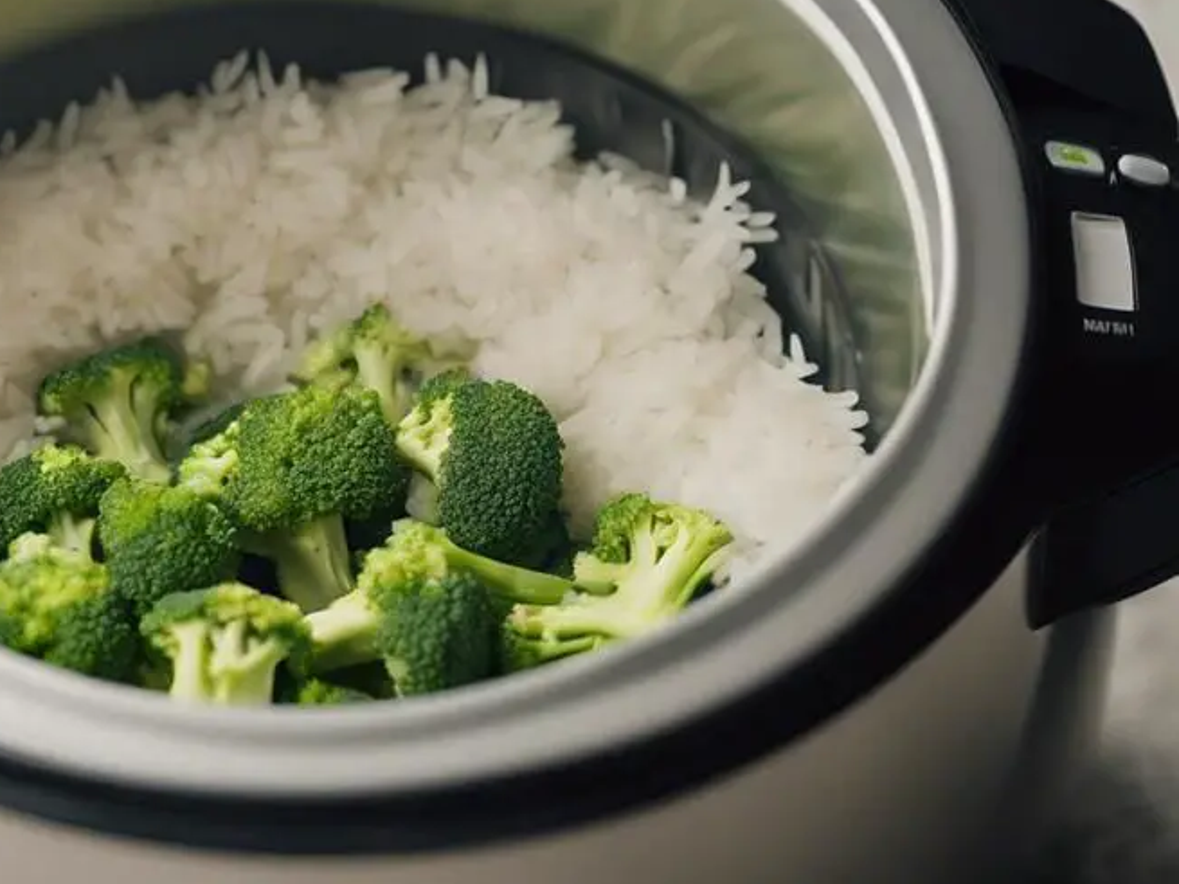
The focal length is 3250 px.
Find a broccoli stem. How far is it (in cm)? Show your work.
Pixel: (630, 593)
Endpoints: (533, 631), (728, 551)
Apparent size = √((728 − 533)² + (631 − 551)²) = 211 px
Actual size ≈ 4.0 cm
Depth = focal length × actual size ÷ apparent size = 3250 × 4.0 ÷ 211 = 61.6 cm
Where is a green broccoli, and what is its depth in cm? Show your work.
Pixel: (312, 483)
Endpoints: (290, 598), (330, 387)
Apparent size = √((330 − 290)² + (598 − 387)²) = 215 px
Actual size ≈ 4.3 cm
Depth = focal length × actual size ÷ apparent size = 3250 × 4.3 ÷ 215 = 65.0 cm
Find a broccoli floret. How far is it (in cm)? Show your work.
Pixel: (621, 580)
Endpoints: (506, 661), (711, 517)
Apparent size = √((711 − 506)² + (661 − 517)²) = 251 px
Actual size ≈ 4.9 cm
Depth = focal length × actual size ÷ apparent size = 3250 × 4.9 ÷ 251 = 63.4 cm
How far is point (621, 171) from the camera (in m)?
0.729
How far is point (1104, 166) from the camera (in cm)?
61.9
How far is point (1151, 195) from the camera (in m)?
0.615
